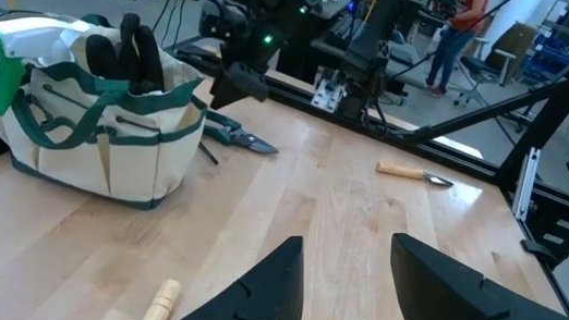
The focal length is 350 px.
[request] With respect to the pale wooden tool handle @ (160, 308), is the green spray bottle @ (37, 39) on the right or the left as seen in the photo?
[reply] left
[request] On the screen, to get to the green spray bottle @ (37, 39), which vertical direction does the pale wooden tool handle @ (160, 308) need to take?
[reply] up
